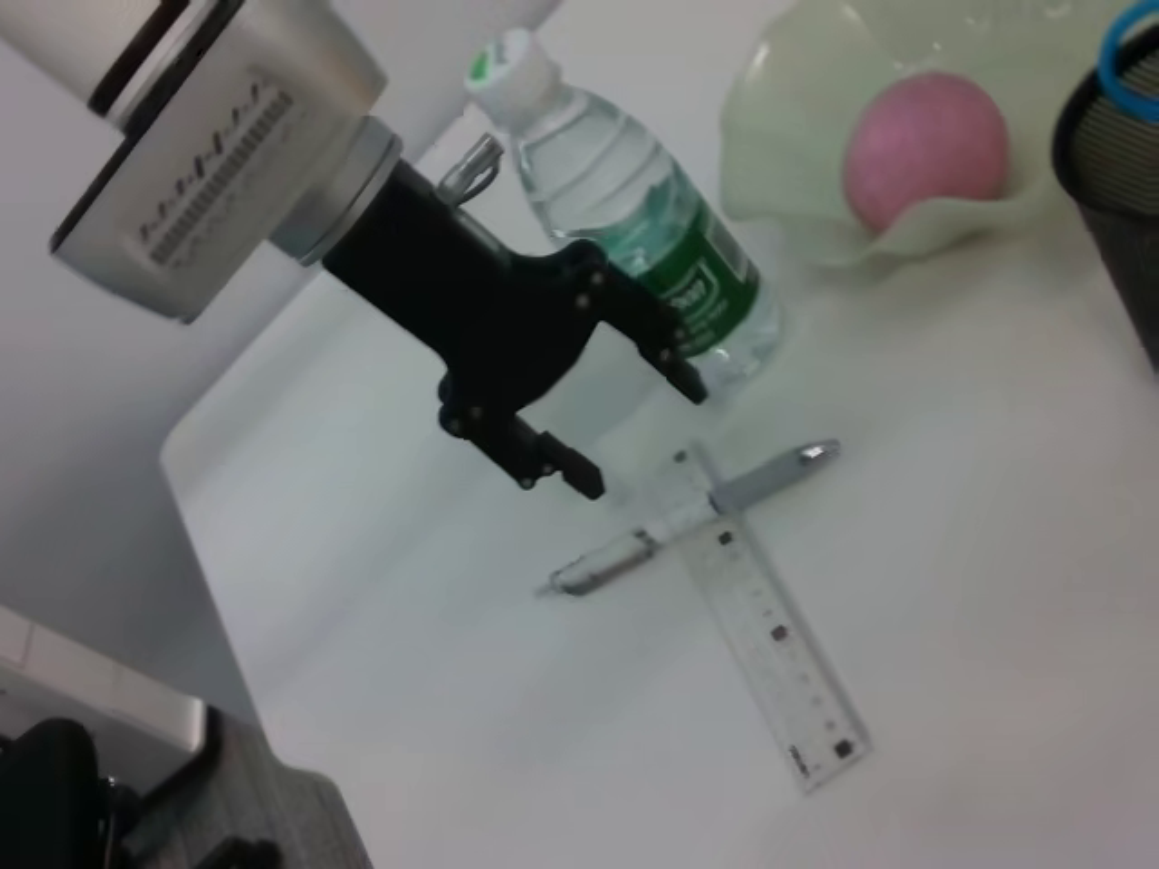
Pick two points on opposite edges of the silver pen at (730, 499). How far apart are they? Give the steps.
Actual size ≈ 14.6 cm
Edges: (547, 595), (838, 444)
Apparent size = √((838 - 547)² + (595 - 444)²) = 328 px
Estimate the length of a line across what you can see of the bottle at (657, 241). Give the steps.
Actual size ≈ 17.8 cm
Edges: (476, 60), (769, 353)
Apparent size = √((769 - 476)² + (353 - 60)²) = 414 px
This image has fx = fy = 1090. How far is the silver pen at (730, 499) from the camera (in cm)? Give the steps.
Depth = focal length × actual size / apparent size = 1090 × 14.6 / 328 = 48.5 cm
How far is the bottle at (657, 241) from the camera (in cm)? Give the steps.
Depth = focal length × actual size / apparent size = 1090 × 17.8 / 414 = 46.9 cm
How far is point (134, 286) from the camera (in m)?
0.320
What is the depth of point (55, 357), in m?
0.812
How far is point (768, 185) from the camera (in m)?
0.493
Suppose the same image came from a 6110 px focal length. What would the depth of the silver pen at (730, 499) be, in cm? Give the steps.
Depth = focal length × actual size / apparent size = 6110 × 14.6 / 328 = 272.0 cm
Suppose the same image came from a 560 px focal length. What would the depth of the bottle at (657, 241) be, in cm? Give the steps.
Depth = focal length × actual size / apparent size = 560 × 17.8 / 414 = 24.1 cm
